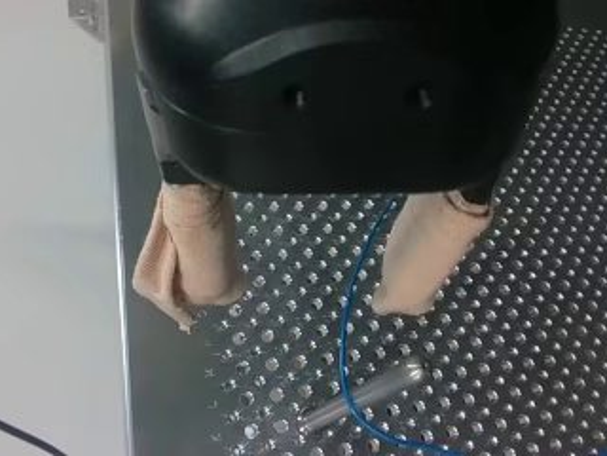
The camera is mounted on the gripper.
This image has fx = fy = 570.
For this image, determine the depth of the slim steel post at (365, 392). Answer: 28.1 centimetres
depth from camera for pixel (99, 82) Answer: 46.5 centimetres
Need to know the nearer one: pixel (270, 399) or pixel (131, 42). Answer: pixel (270, 399)
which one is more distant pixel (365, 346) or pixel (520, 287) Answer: pixel (520, 287)
